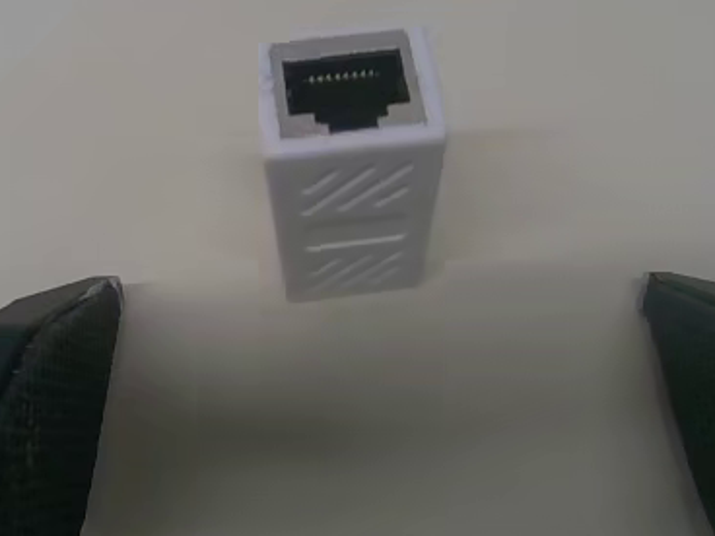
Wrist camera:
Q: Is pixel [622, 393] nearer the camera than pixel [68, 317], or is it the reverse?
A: pixel [68, 317]
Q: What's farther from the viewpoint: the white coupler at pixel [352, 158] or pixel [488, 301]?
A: pixel [488, 301]
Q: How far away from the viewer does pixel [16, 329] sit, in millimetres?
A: about 72 millimeters
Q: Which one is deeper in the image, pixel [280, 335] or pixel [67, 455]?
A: pixel [280, 335]
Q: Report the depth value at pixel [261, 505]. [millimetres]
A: about 95 millimeters
